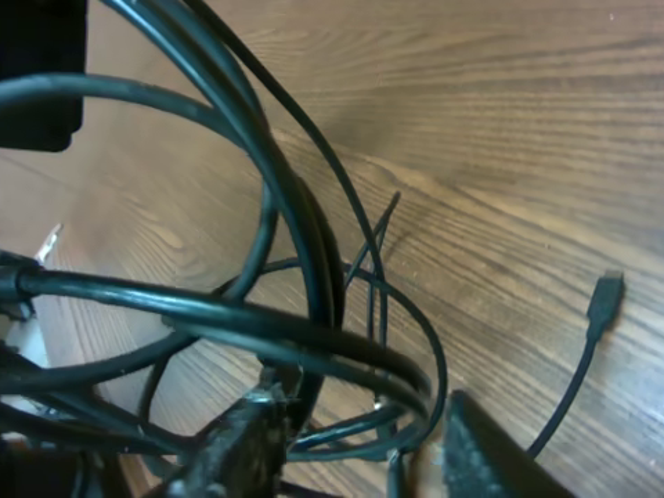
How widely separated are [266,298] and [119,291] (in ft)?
0.974

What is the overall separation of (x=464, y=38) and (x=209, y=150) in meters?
0.348

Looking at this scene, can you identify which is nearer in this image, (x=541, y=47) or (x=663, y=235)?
(x=663, y=235)

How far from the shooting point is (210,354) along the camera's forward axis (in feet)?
1.373

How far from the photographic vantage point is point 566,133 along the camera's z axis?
0.844 feet

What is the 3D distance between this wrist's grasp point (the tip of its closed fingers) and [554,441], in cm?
16.1

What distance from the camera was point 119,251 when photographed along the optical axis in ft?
2.139

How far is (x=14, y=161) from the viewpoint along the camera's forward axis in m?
0.807

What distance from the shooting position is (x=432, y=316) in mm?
277

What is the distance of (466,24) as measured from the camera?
13.65 inches

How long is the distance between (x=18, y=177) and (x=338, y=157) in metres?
0.689

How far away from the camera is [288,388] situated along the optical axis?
0.337 ft

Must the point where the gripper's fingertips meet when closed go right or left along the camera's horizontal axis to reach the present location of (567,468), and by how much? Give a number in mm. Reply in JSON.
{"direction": "right", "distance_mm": 102}

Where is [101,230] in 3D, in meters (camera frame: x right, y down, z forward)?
(-0.357, -0.029, 0.730)

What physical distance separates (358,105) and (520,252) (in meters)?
0.218

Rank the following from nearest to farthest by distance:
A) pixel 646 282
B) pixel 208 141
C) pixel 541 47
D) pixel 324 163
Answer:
pixel 646 282 → pixel 541 47 → pixel 324 163 → pixel 208 141

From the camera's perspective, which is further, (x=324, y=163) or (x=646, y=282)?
(x=324, y=163)

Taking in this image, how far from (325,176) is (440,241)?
144mm

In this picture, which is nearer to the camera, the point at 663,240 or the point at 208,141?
the point at 663,240

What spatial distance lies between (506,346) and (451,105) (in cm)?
18.4

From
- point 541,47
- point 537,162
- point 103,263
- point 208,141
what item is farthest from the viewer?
point 103,263

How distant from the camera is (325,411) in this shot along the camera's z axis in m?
0.307

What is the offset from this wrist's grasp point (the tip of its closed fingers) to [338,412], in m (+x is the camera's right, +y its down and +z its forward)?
(-0.003, 0.075, 0.205)

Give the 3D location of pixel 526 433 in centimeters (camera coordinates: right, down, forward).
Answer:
(9.8, 9.3, 21.7)

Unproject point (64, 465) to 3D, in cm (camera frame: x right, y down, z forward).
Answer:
(-23.8, 19.3, 42.0)

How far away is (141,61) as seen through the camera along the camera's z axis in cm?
88.8

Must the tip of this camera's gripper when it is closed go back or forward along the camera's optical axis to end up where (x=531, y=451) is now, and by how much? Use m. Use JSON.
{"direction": "forward", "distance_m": 0.116}
